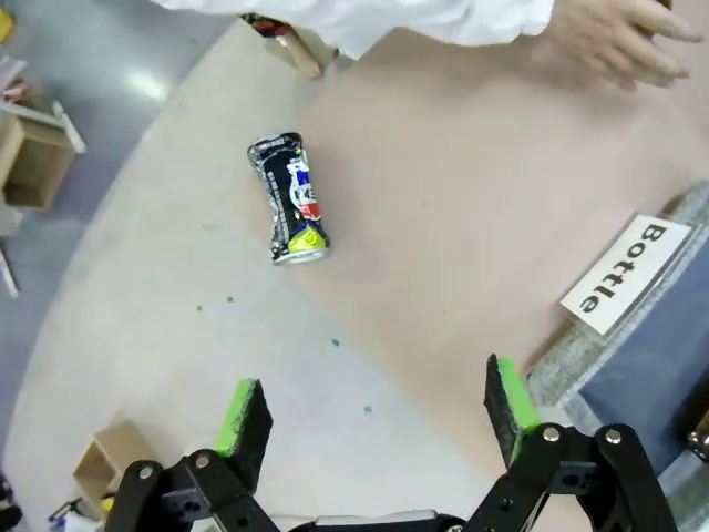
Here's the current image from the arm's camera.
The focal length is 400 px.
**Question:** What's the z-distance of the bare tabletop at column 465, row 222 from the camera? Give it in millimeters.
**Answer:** Looks like 335 mm.

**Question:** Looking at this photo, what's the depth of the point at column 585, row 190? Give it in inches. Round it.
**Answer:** Roughly 12 in.

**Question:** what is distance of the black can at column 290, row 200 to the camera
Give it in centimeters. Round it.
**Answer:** The depth is 33 cm.

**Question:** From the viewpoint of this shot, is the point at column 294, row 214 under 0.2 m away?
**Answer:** no

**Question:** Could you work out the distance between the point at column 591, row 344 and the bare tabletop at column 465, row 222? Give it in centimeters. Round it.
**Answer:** About 15 cm.

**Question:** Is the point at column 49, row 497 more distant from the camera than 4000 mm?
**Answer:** no

